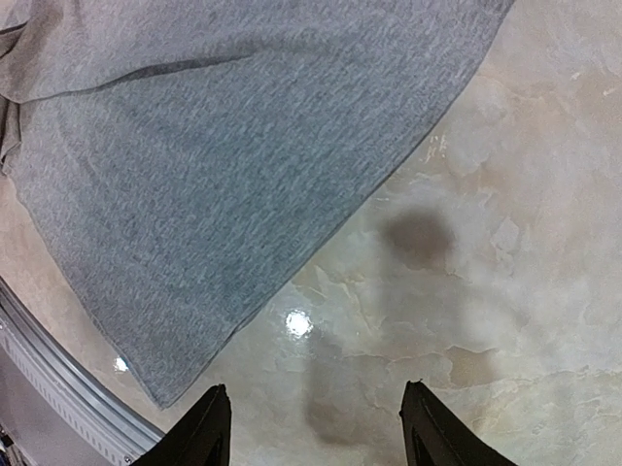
Ranking the spot at (130,167) and the spot at (503,373) by depth, the farther comes out as the spot at (130,167).
Measured from the camera, the spot at (579,70) is 0.128 m away.
Given the spot at (490,43) and the spot at (286,42), the farther one from the lens is the spot at (286,42).
The estimated depth of the spot at (91,221) from the camera is 0.225 m.
Along the camera's viewing axis, the spot at (459,224) is 0.160 m out.
Measured point to point, the spot at (130,167) and the spot at (459,224) are 0.214 m apart.
